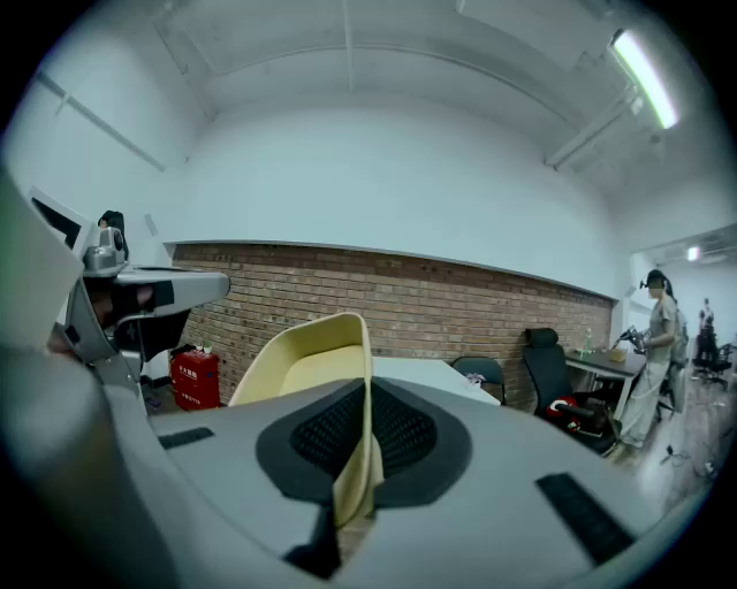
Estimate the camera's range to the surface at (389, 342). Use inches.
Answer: 43.6
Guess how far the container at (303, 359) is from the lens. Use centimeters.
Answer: 17.8
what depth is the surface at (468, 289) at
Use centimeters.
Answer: 113.6
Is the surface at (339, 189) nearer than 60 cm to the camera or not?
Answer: No
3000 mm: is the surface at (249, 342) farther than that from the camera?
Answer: No
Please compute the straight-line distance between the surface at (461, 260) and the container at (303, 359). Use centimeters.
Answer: 109.7
